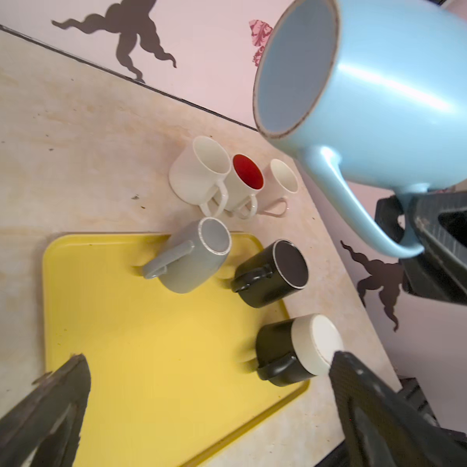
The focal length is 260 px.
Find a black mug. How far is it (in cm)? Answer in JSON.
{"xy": [274, 274], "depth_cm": 39.1}
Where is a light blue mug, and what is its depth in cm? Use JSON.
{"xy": [388, 99], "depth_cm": 10.4}
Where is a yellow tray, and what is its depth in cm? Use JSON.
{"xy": [178, 396], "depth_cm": 31.7}
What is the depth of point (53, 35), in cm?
49.1
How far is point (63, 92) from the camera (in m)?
0.443
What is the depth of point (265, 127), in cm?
13.1
